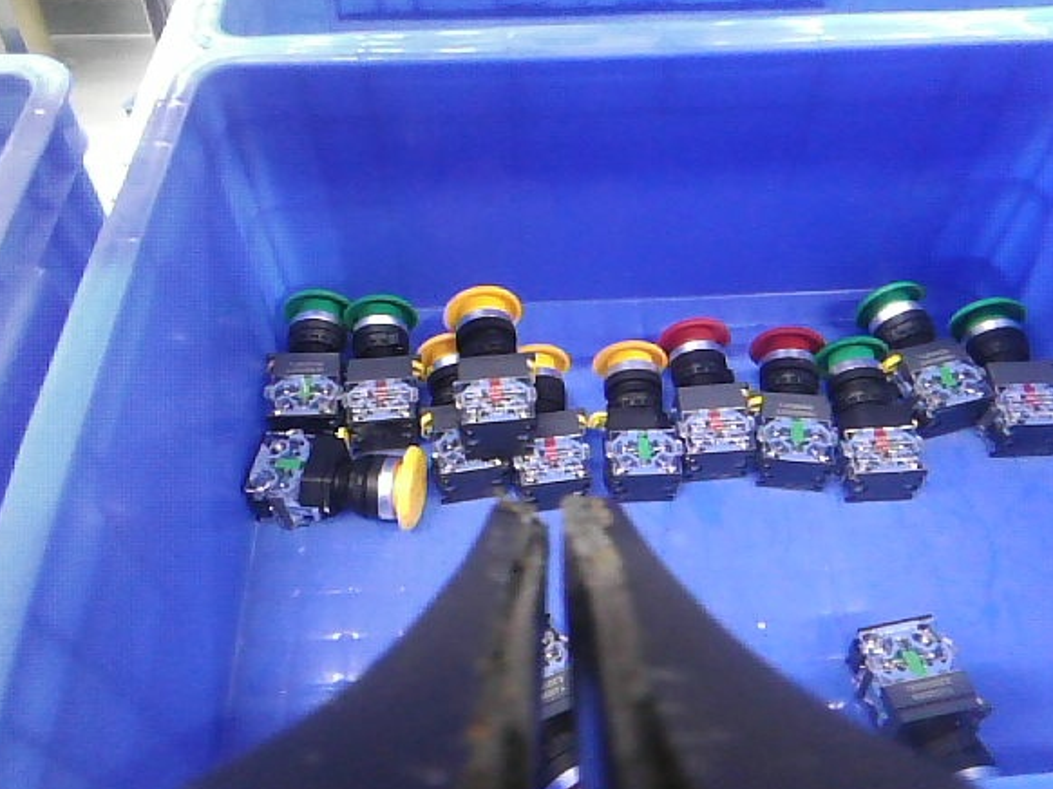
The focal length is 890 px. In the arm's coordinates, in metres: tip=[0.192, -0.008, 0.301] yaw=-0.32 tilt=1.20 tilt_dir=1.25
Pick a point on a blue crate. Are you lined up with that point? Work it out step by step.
Blue crate: pixel (134, 324)
Going straight down, the gripper lands at: (548, 612)
Error right in the picture ≈ -0.135 m
Error up in the picture ≈ 0.165 m
Picture right, in the arm's axes = (cos(yaw), sin(yaw)) = (cos(-0.32), sin(-0.32)) = (0.949, -0.315)
Picture up, in the arm's axes = (-sin(yaw), cos(yaw)) = (0.315, 0.949)
Move = error right × picture right + error up × picture up = -0.135 × (0.949, -0.315) + 0.165 × (0.315, 0.949) = (-0.076, 0.199) m
New position = tip + move = (0.192, -0.008) + (-0.076, 0.199) = (0.116, 0.191) m
Length of the move = √((-0.076)² + 0.199²) = 0.213 m
Lined up (within 0.02 m)? 0.213 ≥ 0.02, so no
